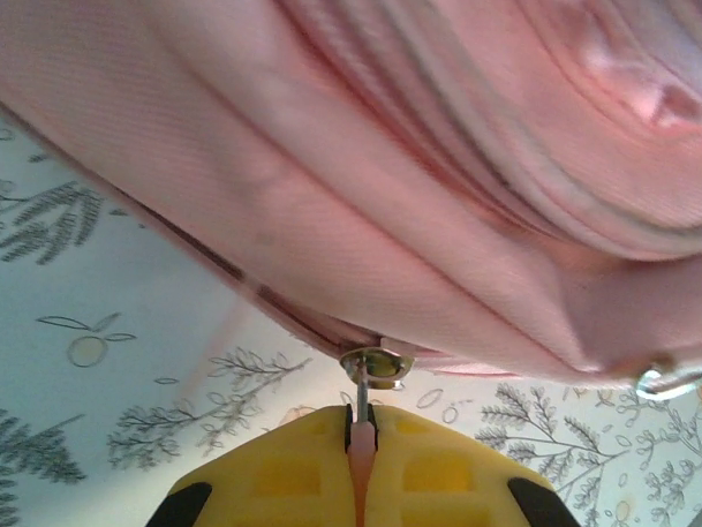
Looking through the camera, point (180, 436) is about 12.4 centimeters away.
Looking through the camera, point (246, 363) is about 13.3 centimeters away.
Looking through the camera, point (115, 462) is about 11.7 centimeters away.
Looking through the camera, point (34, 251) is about 11.1 centimeters away.
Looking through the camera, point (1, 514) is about 10.6 centimeters away.
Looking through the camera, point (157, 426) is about 12.1 centimeters away.
